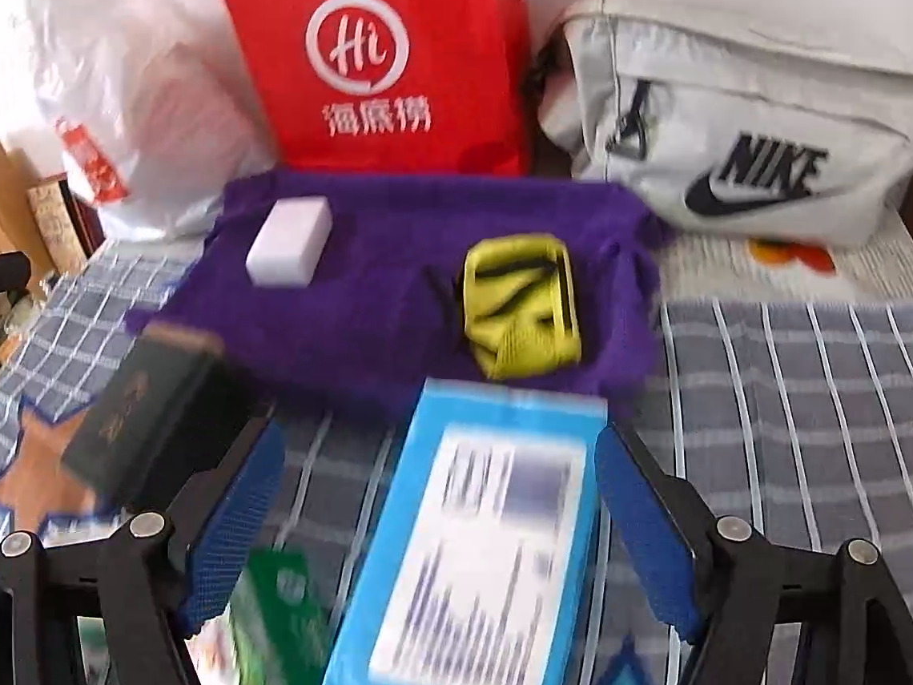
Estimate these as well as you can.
width of the yellow pouch in scene - 7 cm.
the grey Nike bag z distance from camera - 29 cm.
the purple towel depth value - 33 cm.
